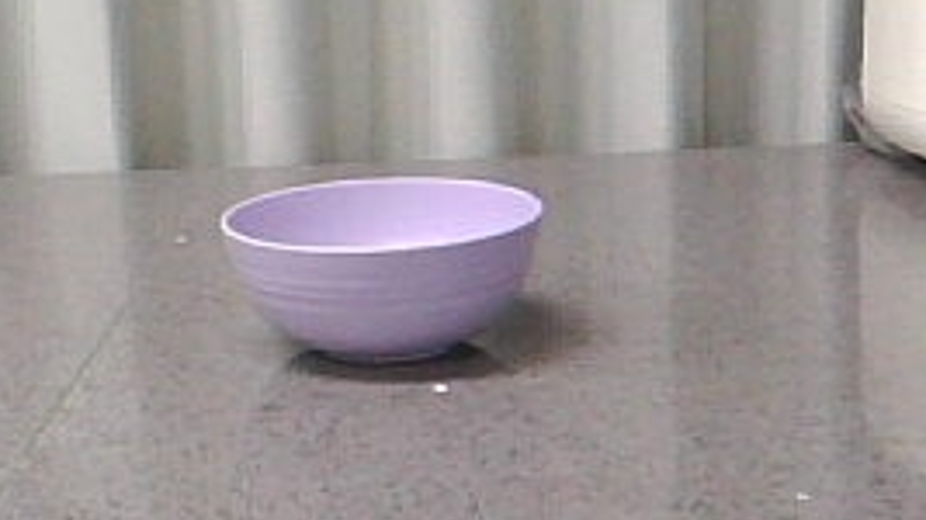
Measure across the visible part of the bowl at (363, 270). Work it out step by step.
Real size ≈ 11.4 cm
Edges: (237, 270), (525, 270)
Apparent size = 525 − 237 = 288 px
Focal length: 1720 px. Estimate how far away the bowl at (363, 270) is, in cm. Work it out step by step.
Distance from the camera = focal length × real size ÷ apparent size = 1720 × 11.4 ÷ 288 = 68.1 cm
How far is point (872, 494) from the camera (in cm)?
54.7
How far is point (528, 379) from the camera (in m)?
0.672
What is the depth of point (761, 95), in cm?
114.3
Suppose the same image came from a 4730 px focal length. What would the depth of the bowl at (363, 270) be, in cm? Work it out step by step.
Distance from the camera = focal length × real size ÷ apparent size = 4730 × 11.4 ÷ 288 = 187.2 cm
